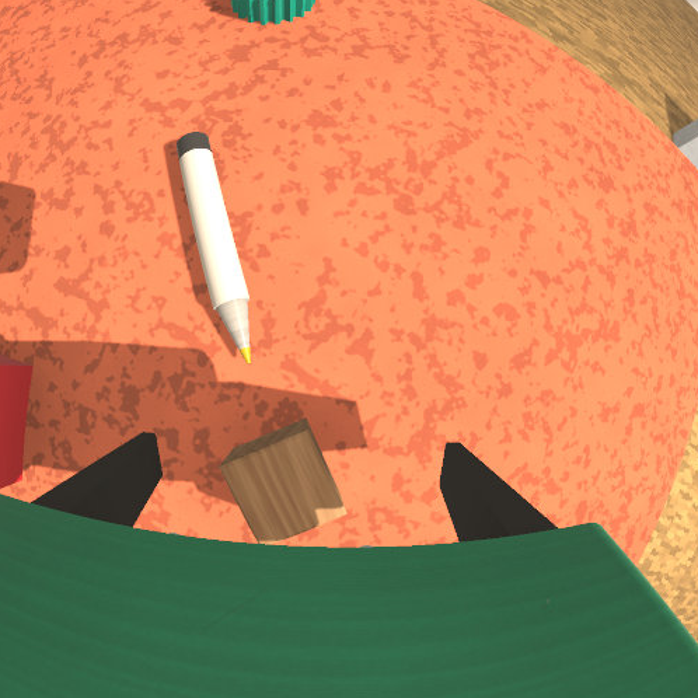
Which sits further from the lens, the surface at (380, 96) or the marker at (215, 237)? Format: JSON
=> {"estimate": "surface at (380, 96)"}
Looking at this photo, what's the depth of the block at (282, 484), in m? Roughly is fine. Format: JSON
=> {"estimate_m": 0.12}
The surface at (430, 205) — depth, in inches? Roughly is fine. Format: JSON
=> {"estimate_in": 6}
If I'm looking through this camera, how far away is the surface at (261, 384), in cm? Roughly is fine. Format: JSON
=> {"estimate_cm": 15}
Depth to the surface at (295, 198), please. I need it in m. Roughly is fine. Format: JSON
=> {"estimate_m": 0.15}
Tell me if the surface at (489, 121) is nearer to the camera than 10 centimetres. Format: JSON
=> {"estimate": false}
